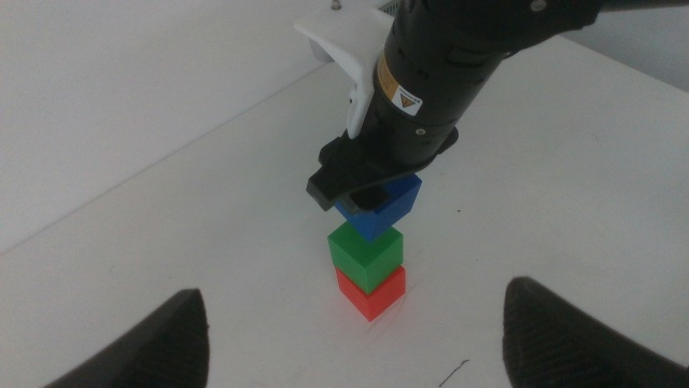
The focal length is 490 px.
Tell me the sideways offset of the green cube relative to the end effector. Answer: Right 1.8 cm.
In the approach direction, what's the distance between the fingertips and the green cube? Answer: 28.8 cm.
